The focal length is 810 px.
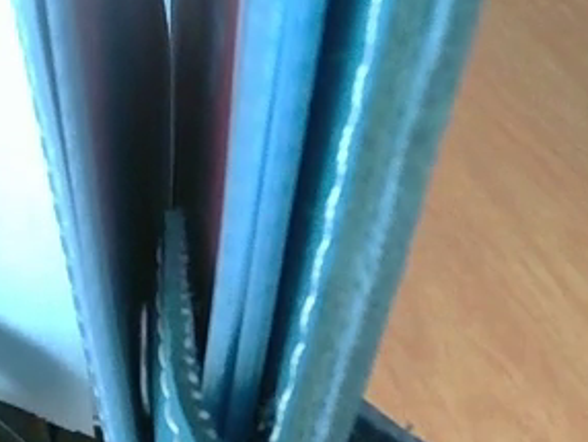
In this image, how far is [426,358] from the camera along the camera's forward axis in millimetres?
446

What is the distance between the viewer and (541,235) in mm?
443

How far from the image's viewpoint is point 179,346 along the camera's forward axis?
6.0 centimetres

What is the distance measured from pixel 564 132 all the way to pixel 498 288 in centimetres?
9.1

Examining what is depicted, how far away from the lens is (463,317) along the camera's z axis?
44.5cm

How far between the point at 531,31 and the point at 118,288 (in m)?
0.469

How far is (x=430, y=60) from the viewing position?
45 millimetres

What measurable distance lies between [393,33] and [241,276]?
1.8 centimetres

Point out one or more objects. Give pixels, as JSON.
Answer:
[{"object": "credit cards", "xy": [107, 62]}]

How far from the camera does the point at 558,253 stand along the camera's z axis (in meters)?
0.435

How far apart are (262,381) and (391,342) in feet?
1.346

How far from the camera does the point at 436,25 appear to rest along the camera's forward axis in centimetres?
4.4

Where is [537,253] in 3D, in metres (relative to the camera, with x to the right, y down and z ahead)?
(0.125, 0.018, 0.440)

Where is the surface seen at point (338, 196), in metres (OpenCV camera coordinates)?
(0.002, -0.001, 0.048)

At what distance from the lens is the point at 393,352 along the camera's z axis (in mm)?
457
